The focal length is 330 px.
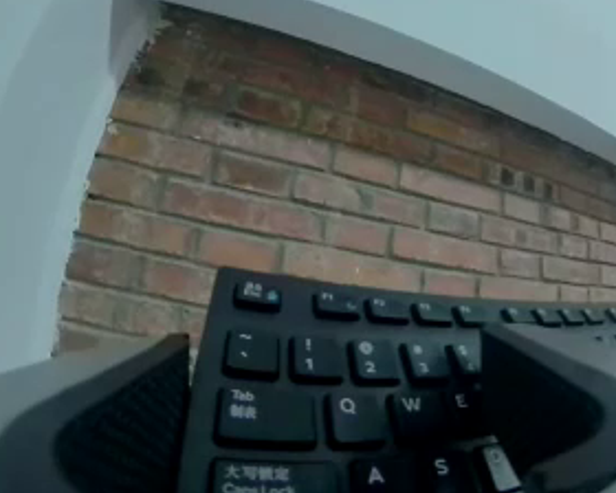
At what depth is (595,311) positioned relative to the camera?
12.9cm

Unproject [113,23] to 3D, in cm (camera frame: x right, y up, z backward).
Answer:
(-28.0, 29.5, -36.2)

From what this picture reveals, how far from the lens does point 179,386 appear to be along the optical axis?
0.099 metres

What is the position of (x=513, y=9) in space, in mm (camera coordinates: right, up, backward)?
(355, 394, -416)

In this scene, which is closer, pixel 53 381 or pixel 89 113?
pixel 53 381

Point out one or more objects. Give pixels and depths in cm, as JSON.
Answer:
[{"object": "keyboard", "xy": [324, 456], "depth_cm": 9.2}]

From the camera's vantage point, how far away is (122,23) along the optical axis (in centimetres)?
38.0

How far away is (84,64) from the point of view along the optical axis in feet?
1.124

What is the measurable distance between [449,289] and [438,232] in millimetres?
102

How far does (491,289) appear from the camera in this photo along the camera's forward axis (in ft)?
1.894

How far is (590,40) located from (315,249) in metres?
0.706

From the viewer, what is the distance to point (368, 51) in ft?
1.487

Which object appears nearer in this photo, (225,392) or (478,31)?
(225,392)

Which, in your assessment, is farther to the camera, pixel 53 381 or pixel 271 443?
pixel 271 443

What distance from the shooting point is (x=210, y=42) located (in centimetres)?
46.8

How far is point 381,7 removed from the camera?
377mm

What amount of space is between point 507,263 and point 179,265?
1.886ft

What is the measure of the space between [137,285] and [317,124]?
1.184 ft
